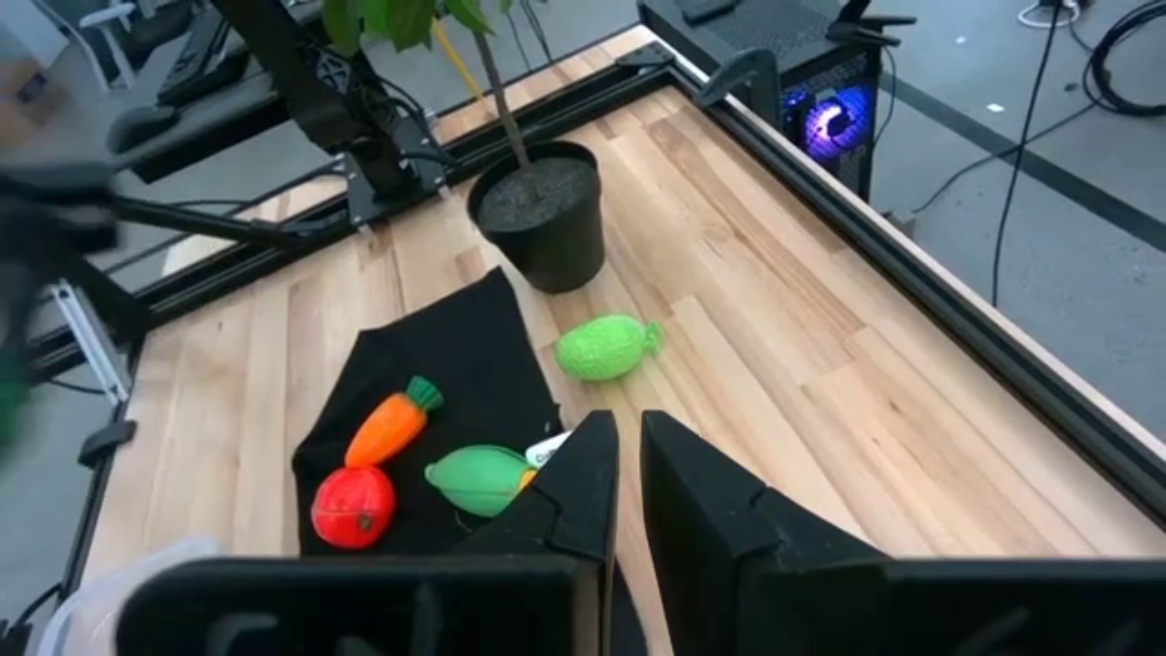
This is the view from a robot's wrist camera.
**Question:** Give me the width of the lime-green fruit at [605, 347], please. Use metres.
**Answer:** Approximately 0.048m.

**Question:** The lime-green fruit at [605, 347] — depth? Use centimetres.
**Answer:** Approximately 45.4cm.

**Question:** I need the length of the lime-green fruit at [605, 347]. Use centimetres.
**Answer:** Approximately 8.4cm.

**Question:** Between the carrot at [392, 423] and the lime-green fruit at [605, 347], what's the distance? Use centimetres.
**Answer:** Approximately 18.1cm.

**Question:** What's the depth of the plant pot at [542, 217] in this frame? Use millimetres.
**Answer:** Approximately 486mm.

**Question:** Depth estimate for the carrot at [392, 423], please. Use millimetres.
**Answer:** Approximately 475mm.

